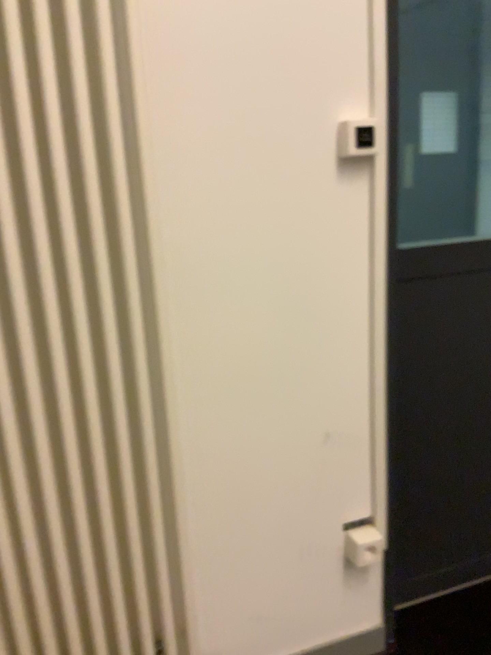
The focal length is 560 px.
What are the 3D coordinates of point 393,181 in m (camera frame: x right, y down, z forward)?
(0.34, -0.32, 1.28)

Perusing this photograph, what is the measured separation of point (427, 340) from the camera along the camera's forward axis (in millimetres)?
1467

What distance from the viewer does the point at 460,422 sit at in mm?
1538

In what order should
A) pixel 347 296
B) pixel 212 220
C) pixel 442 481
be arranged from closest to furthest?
pixel 212 220 → pixel 347 296 → pixel 442 481

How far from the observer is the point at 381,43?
3.69ft

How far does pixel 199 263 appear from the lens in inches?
43.6

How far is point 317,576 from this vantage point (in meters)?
1.37

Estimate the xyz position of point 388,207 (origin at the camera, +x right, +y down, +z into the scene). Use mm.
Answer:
(329, -258, 1268)

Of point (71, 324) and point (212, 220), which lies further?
point (212, 220)

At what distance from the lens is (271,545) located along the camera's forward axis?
4.28ft

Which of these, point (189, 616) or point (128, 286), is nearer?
point (128, 286)

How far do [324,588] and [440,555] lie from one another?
0.45m

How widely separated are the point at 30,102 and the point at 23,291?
311mm

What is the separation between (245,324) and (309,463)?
1.23 ft

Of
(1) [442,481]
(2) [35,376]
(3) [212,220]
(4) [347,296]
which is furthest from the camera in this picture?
(1) [442,481]

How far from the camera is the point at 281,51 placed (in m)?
1.07

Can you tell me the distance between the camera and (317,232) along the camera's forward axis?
1180mm

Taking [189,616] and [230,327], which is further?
[189,616]

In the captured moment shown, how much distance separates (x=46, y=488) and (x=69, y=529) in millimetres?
108

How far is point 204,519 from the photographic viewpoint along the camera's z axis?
4.04ft

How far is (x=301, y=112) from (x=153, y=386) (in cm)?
62

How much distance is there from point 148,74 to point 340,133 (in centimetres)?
40

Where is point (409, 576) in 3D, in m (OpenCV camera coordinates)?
(0.48, 0.74, 1.61)
